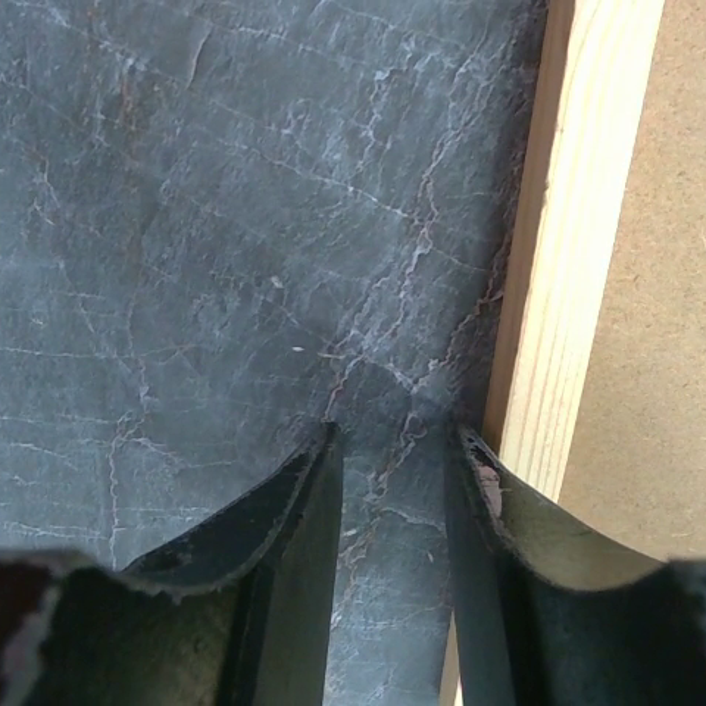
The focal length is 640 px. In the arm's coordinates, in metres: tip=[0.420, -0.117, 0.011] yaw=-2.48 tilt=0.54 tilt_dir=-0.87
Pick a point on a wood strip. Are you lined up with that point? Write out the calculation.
Wood strip: at (599, 30)
Where the gripper would land: (391, 430)
Offset right in the picture ≈ 0.037 m
Offset up in the picture ≈ 0.083 m
Picture right, in the arm's axes = (cos(yaw), sin(yaw)) = (cos(-2.48), sin(-2.48)) = (-0.789, -0.614)
Picture up, in the arm's axes = (-sin(yaw), cos(yaw)) = (0.614, -0.789)
Move = offset right · picture right + offset up · picture up = 0.037 · (-0.789, -0.614) + 0.083 · (0.614, -0.789) = (0.022, -0.088) m
Target = tip + move = (0.420, -0.117) + (0.022, -0.088) = (0.442, -0.205) m
Distance to move = √(0.022² + (-0.088)²) = 0.091 m
Lined up (within 0.02 m)? 0.091 ≥ 0.02, so no
